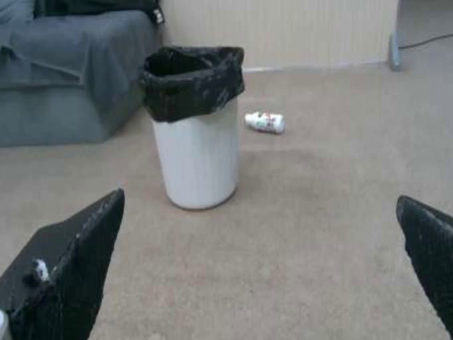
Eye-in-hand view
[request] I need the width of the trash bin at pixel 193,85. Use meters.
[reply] 0.197
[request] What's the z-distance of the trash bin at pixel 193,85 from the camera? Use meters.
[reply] 0.672
